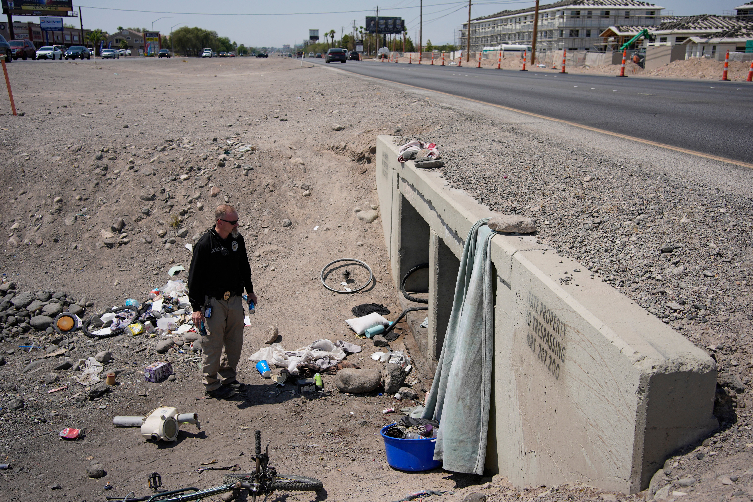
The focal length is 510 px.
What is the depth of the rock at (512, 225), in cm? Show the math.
Edge pixels: (487, 222), (536, 225)
Real span ≈ 36.4 cm
Span in pixels = √((536 − 487)² + (225 − 222)²) = 49 px
Distance from the camera = focal length × real span ÷ span in pixels = 510 × 36.4 ÷ 49 = 378.9 cm
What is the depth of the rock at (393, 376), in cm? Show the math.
Edge pixels: (393, 363), (393, 394)
Real span ≈ 35.3 cm
Span in pixels = 394 − 363 = 31 px
Distance from the camera = focal length × real span ÷ span in pixels = 510 × 35.3 ÷ 31 = 580.7 cm
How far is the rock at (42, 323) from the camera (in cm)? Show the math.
Edge pixels: (29, 322), (53, 322)
Real span ≈ 33.9 cm
Span in pixels = 53 − 29 = 24 px
Distance from the camera = focal length × real span ÷ span in pixels = 510 × 33.9 ÷ 24 = 720.4 cm
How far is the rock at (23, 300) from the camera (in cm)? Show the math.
Edge pixels: (14, 306), (32, 293)
Real span ≈ 34.1 cm
Span in pixels = √((32 − 14)² + (306 − 293)²) = 22 px
Distance from the camera = focal length × real span ÷ span in pixels = 510 × 34.1 ÷ 22 = 790.5 cm
